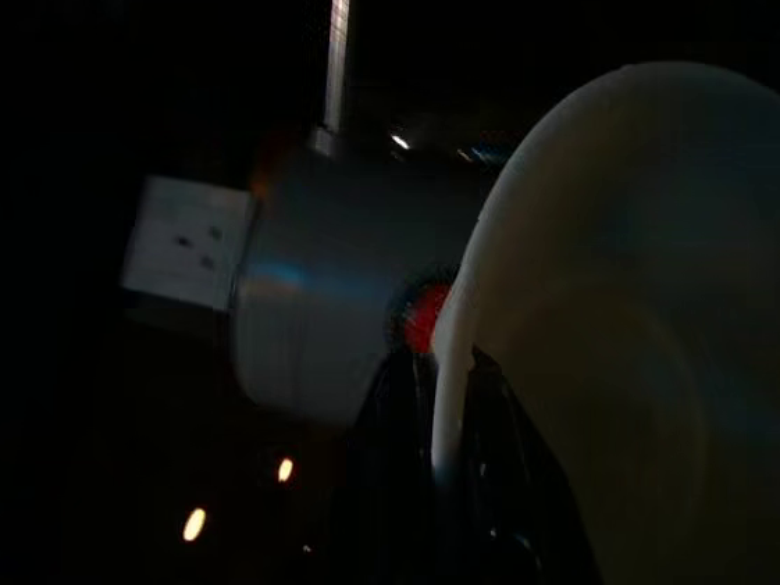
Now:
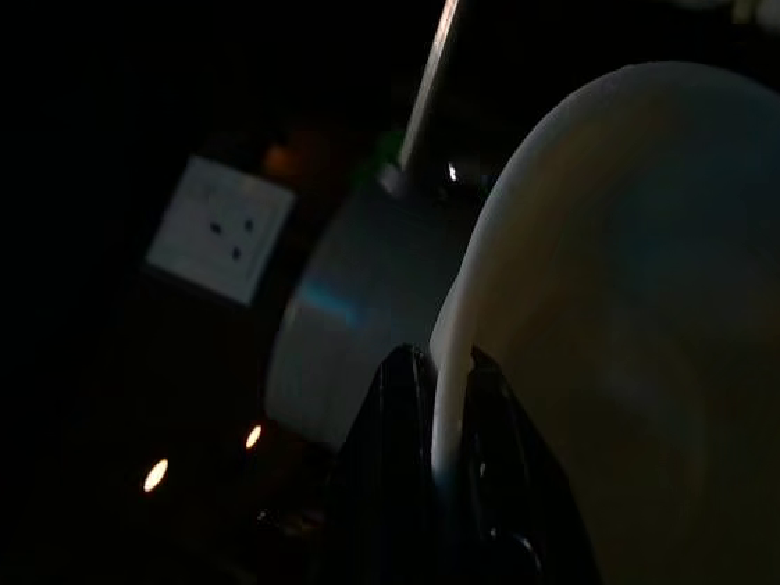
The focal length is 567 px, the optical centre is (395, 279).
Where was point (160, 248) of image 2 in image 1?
[136, 272]
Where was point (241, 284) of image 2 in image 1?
[215, 290]
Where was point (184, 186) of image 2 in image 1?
[145, 208]
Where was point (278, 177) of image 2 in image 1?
[235, 181]
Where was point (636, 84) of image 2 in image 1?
on the gripper
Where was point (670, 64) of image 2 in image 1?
on the gripper
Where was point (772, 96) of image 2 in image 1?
on the gripper
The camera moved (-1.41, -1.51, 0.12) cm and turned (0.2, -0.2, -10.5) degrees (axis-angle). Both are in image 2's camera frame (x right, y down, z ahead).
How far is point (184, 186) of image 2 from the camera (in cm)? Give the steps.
Match in image 1: (145, 208)
Lens distortion: small
With the camera's turn undone = (145, 208) rotated by (-0.2, 0.2, 10.5) degrees = (164, 166)
Parallax in x = 164 - 184 = -20 px
Pixels from centre = 164 - 395 = -231 px
Depth = (focal length · move right - pixels from centre · move ahead) / parallax = (567 · (-1.41) - (-231) · 0.12) / (-20) = (-799.47 - (-27.72)) / (-20) = -771.75 / (-20) = 38.6 cm
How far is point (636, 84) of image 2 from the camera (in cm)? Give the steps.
Match in image 1: it moves with the camera, so can't triangulate
Depth ≈ 8.7 cm
